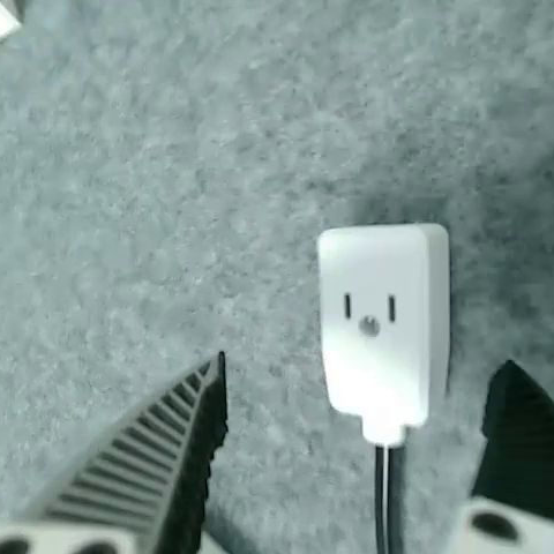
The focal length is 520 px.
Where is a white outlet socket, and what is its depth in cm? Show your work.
Position in the image: (382, 317)
Edge pixels: (381, 226), (392, 446)
Span in the image = √((392 - 381)² + (446 - 226)²) = 220 px
True span ≈ 6.0 cm
Depth = focal length × true span / span in the image = 520 × 6.0 / 220 = 14.2 cm
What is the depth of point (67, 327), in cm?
24.7
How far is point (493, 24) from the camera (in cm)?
13.9
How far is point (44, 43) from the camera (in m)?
0.255
